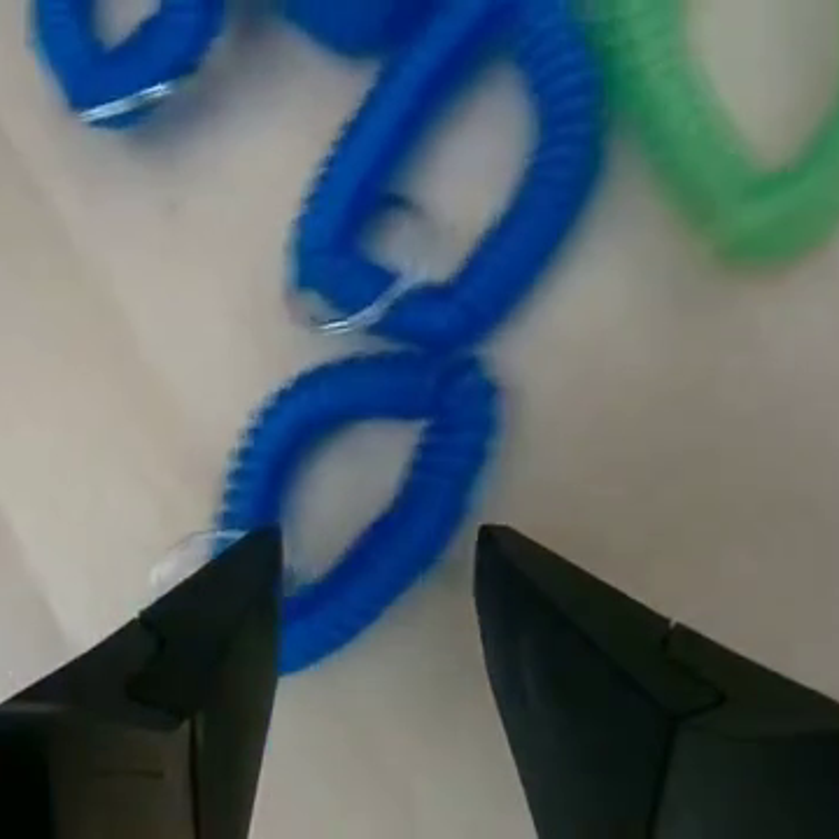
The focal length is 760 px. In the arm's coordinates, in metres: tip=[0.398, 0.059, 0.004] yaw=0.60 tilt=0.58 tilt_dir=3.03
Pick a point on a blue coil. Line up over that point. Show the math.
Blue coil: pixel (306, 611)
Going straight down, the gripper lands at: (394, 555)
Error right in the picture ≈ -0.015 m
Error up in the picture ≈ -0.010 m
Picture right, in the arm's axes = (cos(yaw), sin(yaw)) = (cos(0.60), sin(0.60)) = (0.825, 0.565)
Picture up, in the arm's axes = (-sin(yaw), cos(yaw)) = (-0.565, 0.825)
Move = error right × picture right + error up × picture up = -0.015 × (0.825, 0.565) + (-0.010) × (-0.565, 0.825) = (-0.007, -0.017) m
Target = tip + move = (0.398, 0.059) + (-0.007, -0.017) = (0.391, 0.042) m
Length of the move = √((-0.007)² + (-0.017)²) = 0.018 m
Lined up before the move (within 0.02 m)? 0.018 < 0.02, so yes
